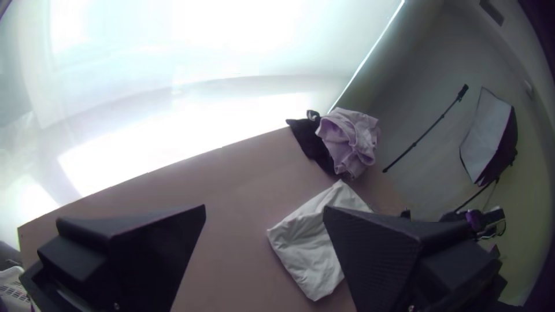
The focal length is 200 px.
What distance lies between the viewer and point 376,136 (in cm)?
70.5

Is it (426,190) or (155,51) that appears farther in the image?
(426,190)

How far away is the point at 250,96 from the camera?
643mm

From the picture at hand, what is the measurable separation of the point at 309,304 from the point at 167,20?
66.2 centimetres

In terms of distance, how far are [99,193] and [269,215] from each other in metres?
0.400

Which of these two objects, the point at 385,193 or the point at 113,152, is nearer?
the point at 113,152

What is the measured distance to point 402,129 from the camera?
159.9cm

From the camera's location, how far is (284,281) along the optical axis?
1.203ft

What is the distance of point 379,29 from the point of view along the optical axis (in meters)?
0.721

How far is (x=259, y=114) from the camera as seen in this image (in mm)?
679

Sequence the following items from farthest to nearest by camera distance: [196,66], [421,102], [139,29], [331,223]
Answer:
[421,102] > [196,66] > [139,29] > [331,223]

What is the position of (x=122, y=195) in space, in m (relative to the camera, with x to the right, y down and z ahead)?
(-0.307, 0.076, 0.350)

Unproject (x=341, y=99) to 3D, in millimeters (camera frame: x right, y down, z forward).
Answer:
(481, -373, 1118)

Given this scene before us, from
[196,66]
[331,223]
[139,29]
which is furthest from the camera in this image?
[196,66]

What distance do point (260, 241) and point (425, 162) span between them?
1923 mm

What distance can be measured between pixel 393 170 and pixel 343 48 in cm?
163.5

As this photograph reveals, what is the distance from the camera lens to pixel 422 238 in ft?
0.133

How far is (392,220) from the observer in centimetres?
6.2

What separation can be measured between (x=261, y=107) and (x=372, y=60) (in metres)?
0.738

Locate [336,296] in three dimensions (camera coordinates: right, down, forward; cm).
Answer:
(17.6, 32.9, 37.3)

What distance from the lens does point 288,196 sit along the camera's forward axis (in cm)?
50.6

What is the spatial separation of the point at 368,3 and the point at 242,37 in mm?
570

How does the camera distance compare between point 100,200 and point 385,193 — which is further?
point 385,193
